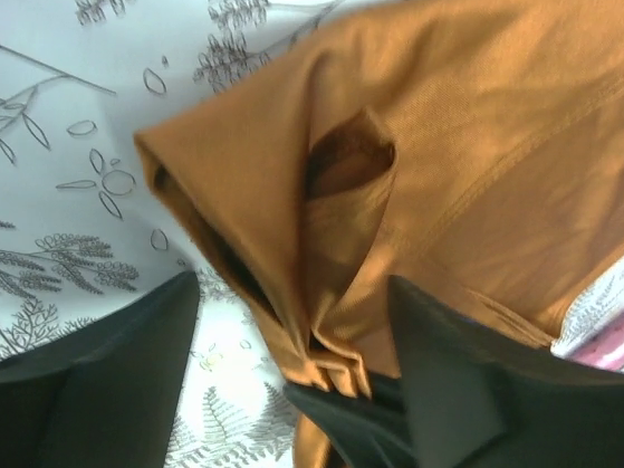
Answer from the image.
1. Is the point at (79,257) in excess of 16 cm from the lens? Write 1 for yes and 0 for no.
0
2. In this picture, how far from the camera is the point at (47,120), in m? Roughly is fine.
0.10
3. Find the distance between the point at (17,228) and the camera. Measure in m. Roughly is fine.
0.11
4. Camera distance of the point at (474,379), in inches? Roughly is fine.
3
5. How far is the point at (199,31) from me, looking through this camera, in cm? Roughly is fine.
10
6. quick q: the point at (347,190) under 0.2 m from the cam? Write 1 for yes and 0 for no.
1
